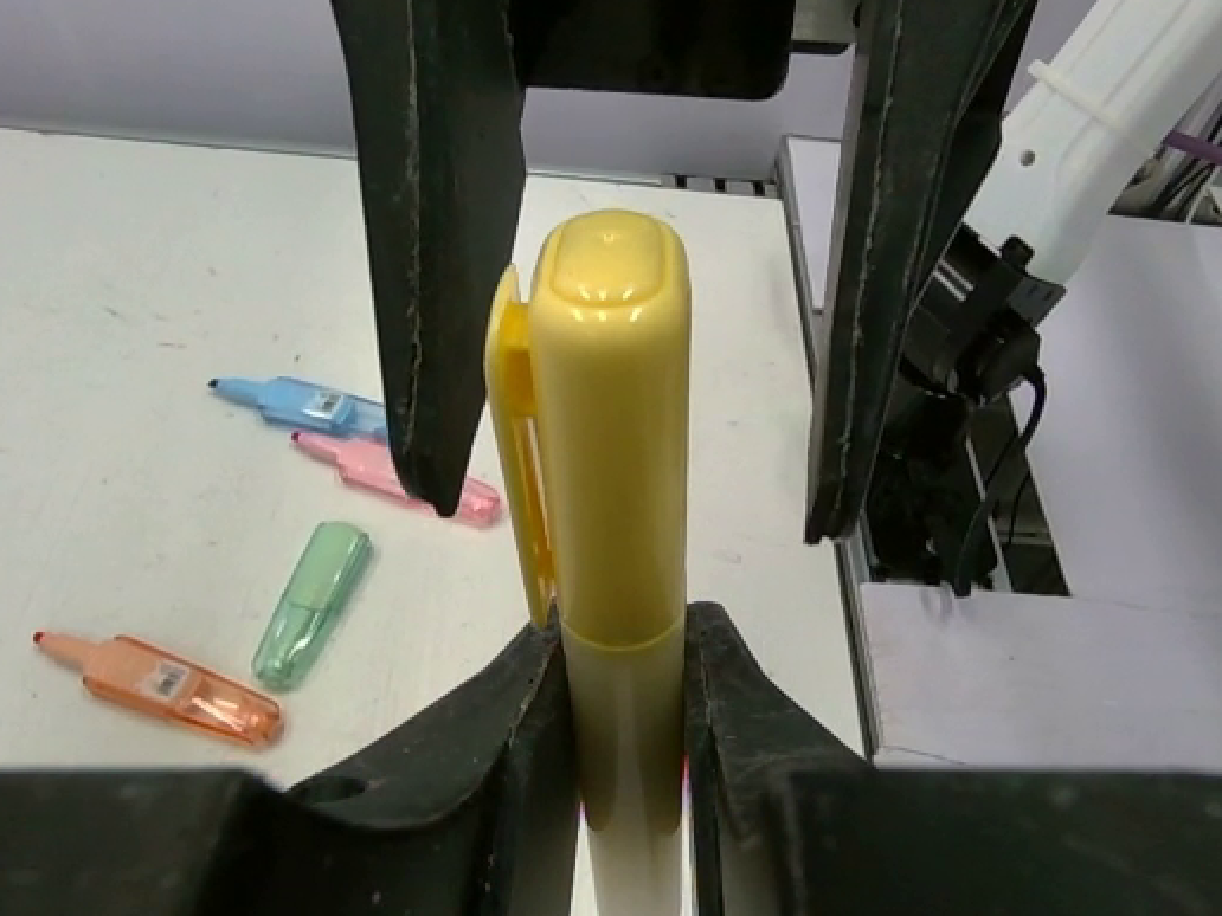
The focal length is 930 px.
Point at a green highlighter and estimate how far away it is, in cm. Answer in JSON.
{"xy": [339, 550], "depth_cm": 44.6}
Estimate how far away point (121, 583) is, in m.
0.43
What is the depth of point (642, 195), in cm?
66.1
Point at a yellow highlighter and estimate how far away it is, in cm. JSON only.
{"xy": [586, 365], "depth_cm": 8.0}
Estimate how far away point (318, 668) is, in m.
0.42
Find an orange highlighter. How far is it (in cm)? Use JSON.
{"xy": [138, 675], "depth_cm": 39.4}
